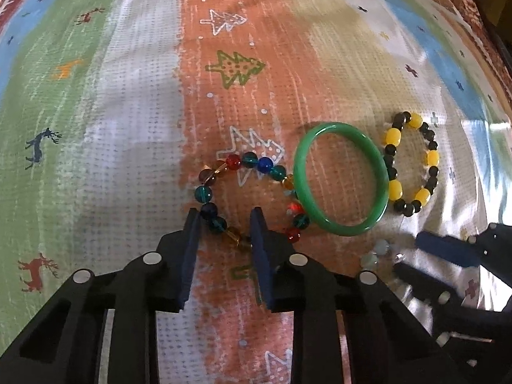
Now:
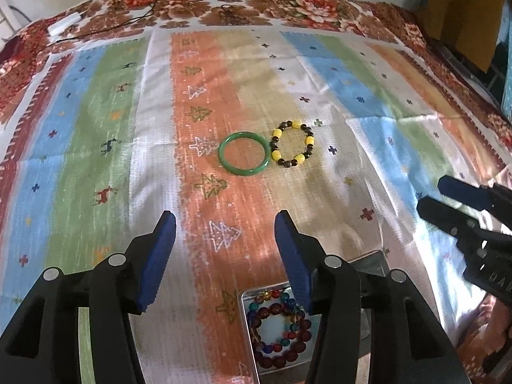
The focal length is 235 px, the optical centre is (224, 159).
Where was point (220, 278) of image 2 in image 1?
out of view
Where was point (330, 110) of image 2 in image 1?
[441, 98]
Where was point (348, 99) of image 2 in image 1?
[450, 82]
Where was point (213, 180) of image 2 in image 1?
hidden
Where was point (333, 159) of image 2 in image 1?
[453, 193]
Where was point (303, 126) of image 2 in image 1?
[424, 126]
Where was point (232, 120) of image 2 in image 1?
[309, 92]
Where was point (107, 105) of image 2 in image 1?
[55, 50]
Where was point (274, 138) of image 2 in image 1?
[389, 149]
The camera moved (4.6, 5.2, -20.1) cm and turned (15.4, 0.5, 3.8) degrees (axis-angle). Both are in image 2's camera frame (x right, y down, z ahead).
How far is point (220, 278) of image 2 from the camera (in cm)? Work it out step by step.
Match in image 1: out of view, so can't triangulate
Depth by eye ≈ 22.2 cm
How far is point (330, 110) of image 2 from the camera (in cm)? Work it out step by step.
Match in image 1: (441, 98)
Lens distortion: too large to triangulate
Depth by eye ≈ 38.7 cm
